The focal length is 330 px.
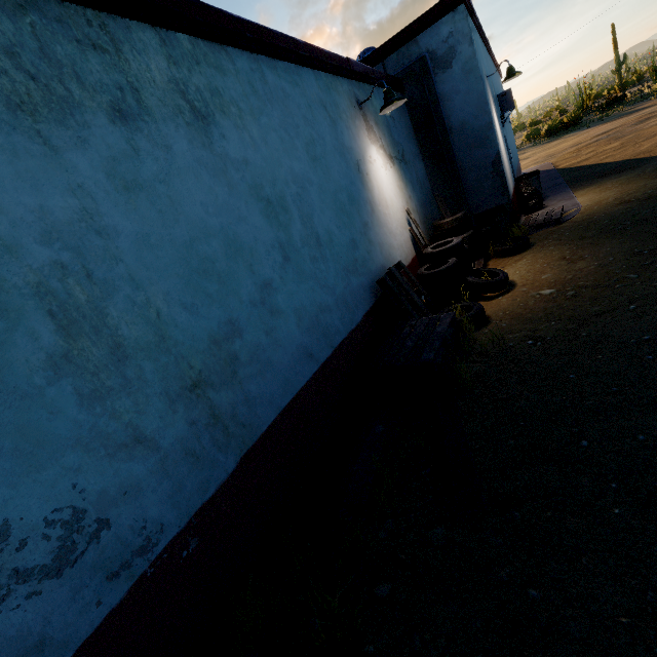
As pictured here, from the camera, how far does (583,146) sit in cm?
1767

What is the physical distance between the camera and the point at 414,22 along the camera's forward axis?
6949 mm

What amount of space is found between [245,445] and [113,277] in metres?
1.50

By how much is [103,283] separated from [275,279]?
1.48m

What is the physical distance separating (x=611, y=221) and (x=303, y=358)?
21.5 ft

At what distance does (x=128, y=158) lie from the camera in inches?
87.0

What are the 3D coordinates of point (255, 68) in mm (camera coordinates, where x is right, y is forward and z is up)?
(-774, 3463, 2743)

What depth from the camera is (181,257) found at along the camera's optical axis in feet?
7.86

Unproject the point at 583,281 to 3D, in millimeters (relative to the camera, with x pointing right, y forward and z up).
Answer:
(3531, 4547, 647)

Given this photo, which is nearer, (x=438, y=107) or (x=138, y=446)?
(x=138, y=446)

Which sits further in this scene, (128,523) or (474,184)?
(474,184)

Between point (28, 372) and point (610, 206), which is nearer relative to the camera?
point (28, 372)

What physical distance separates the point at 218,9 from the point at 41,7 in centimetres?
166

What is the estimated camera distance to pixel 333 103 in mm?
4770

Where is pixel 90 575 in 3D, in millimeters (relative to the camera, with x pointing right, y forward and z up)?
(-1216, 1681, -1263)

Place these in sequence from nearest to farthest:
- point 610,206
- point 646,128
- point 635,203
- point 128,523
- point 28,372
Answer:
point 28,372, point 128,523, point 635,203, point 610,206, point 646,128

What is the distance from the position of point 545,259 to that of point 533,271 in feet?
1.53

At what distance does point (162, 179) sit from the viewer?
2385 millimetres

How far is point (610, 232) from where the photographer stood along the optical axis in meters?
5.66

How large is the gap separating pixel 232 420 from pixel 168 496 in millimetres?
632

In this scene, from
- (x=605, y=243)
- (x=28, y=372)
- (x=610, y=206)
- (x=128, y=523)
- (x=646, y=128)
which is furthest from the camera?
(x=646, y=128)

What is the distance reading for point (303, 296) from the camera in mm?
3455

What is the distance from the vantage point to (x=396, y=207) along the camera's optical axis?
6121mm
